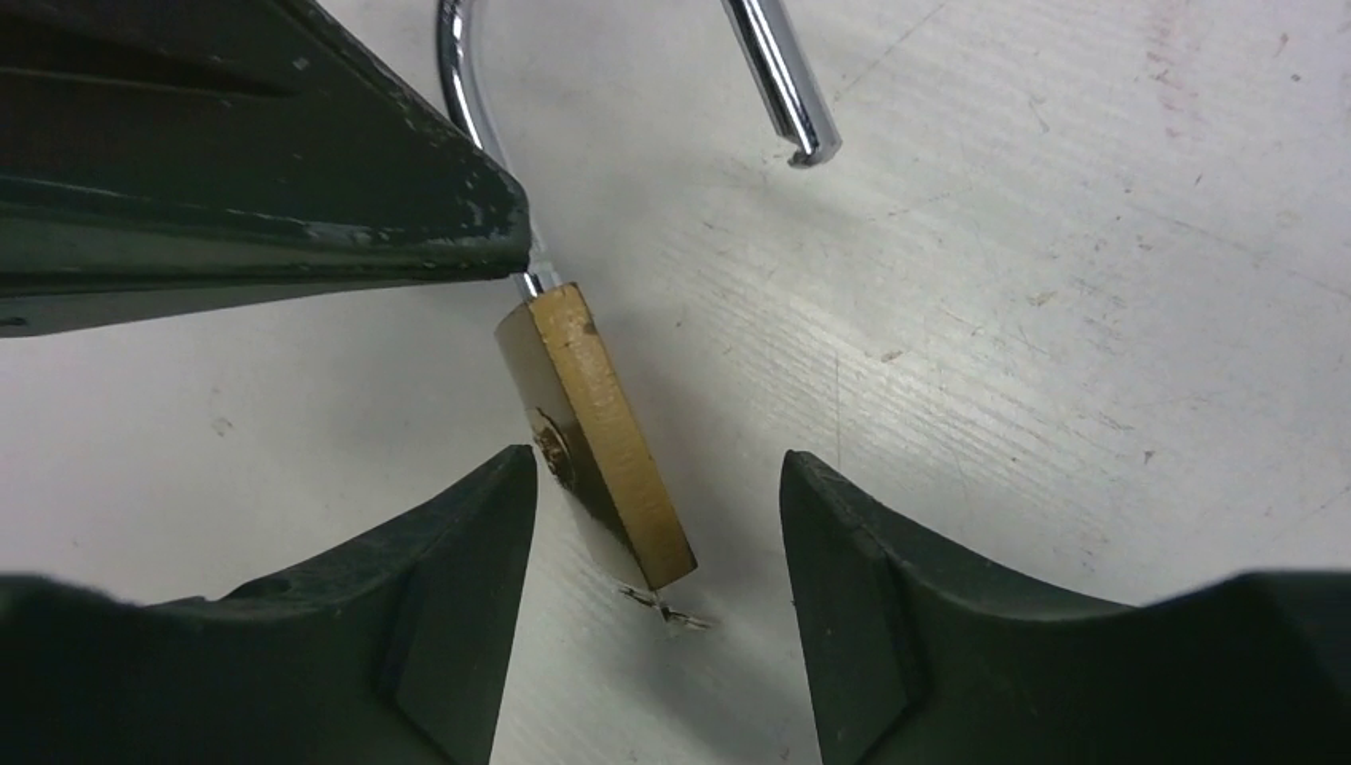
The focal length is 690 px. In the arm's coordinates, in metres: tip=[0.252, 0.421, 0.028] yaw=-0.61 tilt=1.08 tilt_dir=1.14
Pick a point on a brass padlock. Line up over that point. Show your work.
Brass padlock: pixel (598, 431)
Going straight down, the gripper lands at: (656, 466)
Error right in the picture ~ -0.003 m
Error up in the picture ~ 0.005 m
Picture right, in the arm's axes = (cos(yaw), sin(yaw)) = (cos(-0.61), sin(-0.61)) = (0.820, -0.573)
Picture up, in the arm's axes = (-sin(yaw), cos(yaw)) = (0.573, 0.820)
Move = error right * picture right + error up * picture up = -0.003 * (0.820, -0.573) + 0.005 * (0.573, 0.820) = (0.000, 0.006) m
Goal = tip + move = (0.252, 0.421) + (0.000, 0.006) = (0.252, 0.427) m
Length of the move = sqrt(0.000**2 + 0.006**2) = 0.006 m
Lined up before moving (within 0.02 m)? 0.006 < 0.02, so yes
